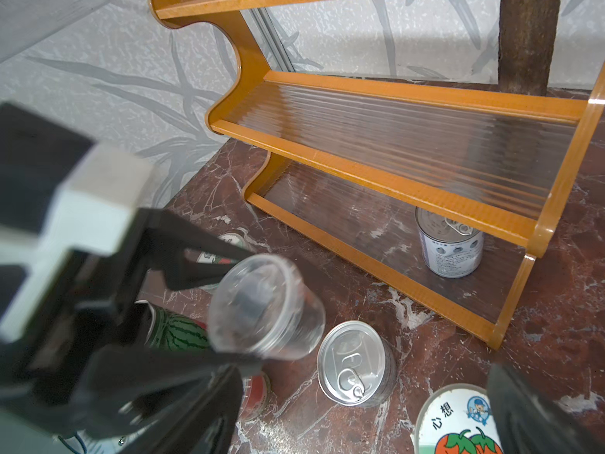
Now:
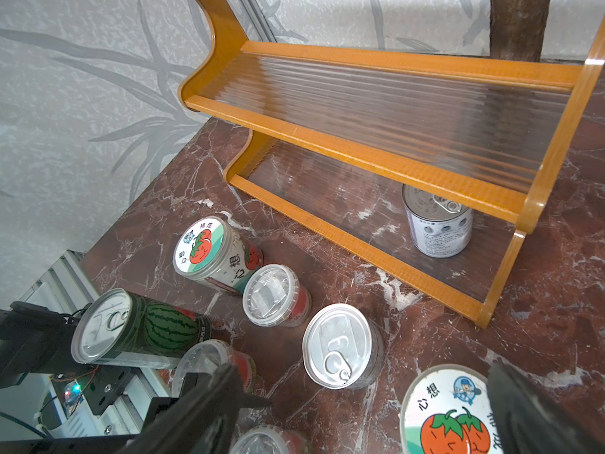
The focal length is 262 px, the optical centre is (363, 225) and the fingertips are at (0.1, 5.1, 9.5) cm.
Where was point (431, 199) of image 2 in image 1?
[443, 221]
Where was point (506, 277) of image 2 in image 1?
[517, 298]
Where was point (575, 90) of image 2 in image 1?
[581, 124]
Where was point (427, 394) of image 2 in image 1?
[441, 413]
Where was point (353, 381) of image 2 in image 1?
[367, 399]
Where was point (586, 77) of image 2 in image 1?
[590, 114]
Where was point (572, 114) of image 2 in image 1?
[578, 146]
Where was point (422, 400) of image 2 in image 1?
[436, 419]
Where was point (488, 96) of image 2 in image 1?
[496, 126]
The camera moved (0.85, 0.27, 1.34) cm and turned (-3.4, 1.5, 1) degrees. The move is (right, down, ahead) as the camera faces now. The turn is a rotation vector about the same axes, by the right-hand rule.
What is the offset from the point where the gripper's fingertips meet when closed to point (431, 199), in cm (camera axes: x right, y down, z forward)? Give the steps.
Match in image 1: (443, 221)
Lens distortion: small
Without the rotation = (443, 221) rotated by (3.4, -1.5, -1) degrees = (436, 204)
Parallax in x = 436 − 431 = 5 px, too small to triangulate
Depth ≈ 26.5 cm
Right of the camera = (x − centre x) × depth / focal length = (431 − 363) × 26.5 / 262 = 6.9 cm
Down from the camera = (y − centre y) × depth / focal length = (199 − 225) × 26.5 / 262 = -2.6 cm
From the fingertips = (right, down, depth) − fingertips = (6.9, -2.6, 26.5) − (0.1, 5.1, 9.5) = (6.8, -7.7, 17.0) cm
Between the fingers? no
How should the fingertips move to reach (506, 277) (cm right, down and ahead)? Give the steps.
Match in image 1: (517, 298)
Lens distortion: small
Without the rotation = (517, 298) rotated by (3.4, -1.5, -1) degrees = (507, 278)
Parallax in x = 507 − 506 = 1 px, too small to triangulate
Depth ≈ 26.6 cm
Right of the camera ≈ 14.6 cm
Down from the camera ≈ 4.9 cm
From the fingertips = (right, down, depth) − fingertips = (14.6, 4.9, 26.6) − (0.1, 5.1, 9.5) = (14.5, -0.2, 17.1) cm
Between the fingers? no
